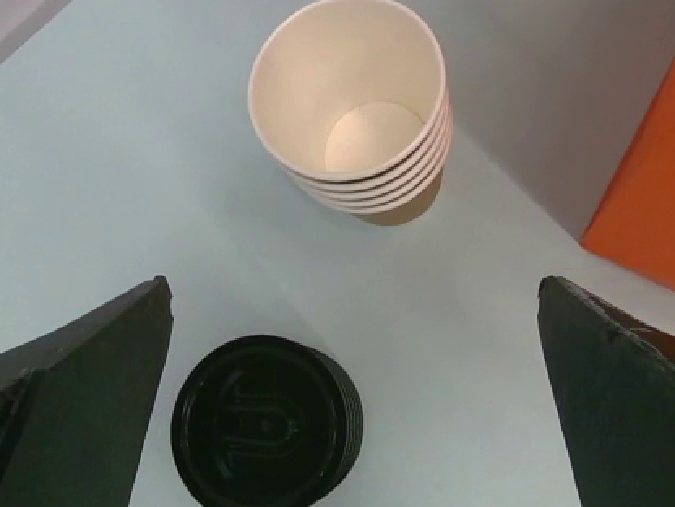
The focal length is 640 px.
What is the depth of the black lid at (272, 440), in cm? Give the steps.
Physical span ≈ 8.8 cm
Edge pixels: (216, 351), (312, 502)
Span in the image = √((312 − 216)² + (502 − 351)²) = 179 px
Depth = focal length × physical span / span in the image = 640 × 8.8 / 179 = 31.5 cm
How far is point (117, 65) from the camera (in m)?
0.472
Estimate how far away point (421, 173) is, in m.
0.299
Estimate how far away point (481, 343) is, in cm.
37.3
